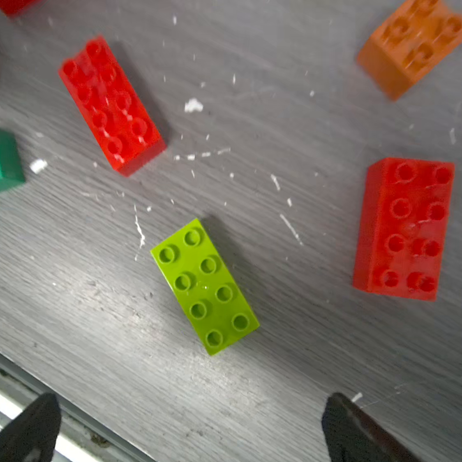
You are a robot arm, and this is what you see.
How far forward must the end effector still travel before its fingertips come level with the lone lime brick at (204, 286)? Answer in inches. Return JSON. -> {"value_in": 2.4}
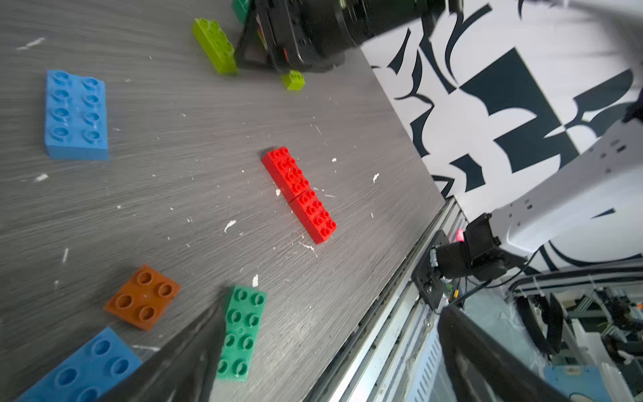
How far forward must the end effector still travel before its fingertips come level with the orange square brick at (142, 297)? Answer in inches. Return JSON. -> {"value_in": 1.9}
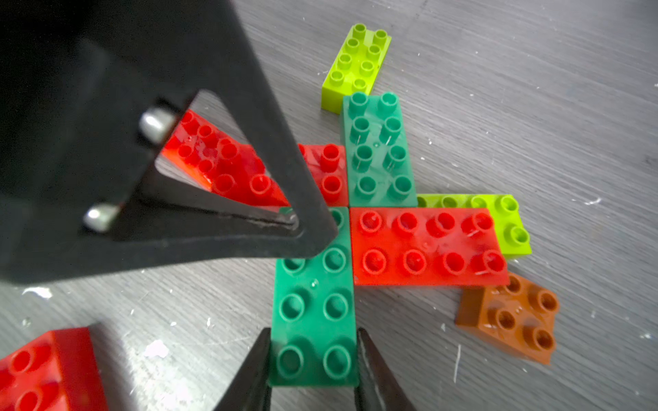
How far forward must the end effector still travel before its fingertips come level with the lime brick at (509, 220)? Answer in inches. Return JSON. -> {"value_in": 1.7}
